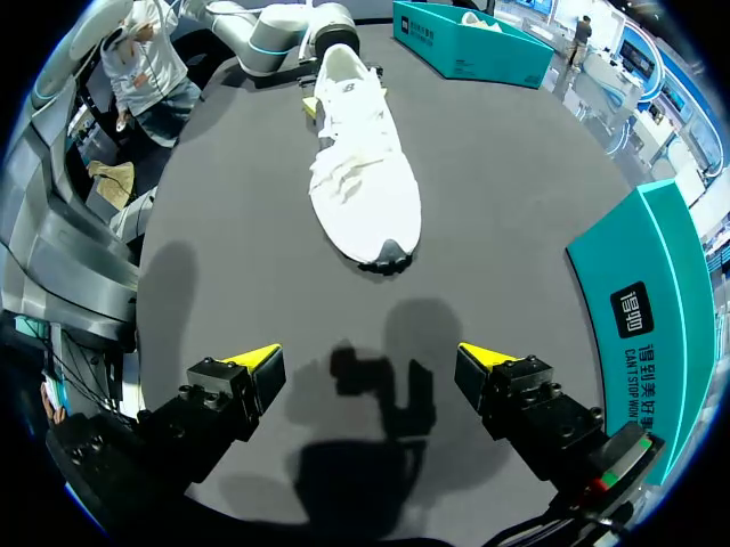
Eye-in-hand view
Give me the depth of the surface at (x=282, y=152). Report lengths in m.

0.312 m

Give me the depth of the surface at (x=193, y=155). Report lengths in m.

0.337 m

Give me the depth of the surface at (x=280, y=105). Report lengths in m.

0.366 m

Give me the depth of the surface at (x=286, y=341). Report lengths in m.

0.217 m

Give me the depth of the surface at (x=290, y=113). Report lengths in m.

0.352 m

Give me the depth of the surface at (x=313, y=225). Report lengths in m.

0.263 m

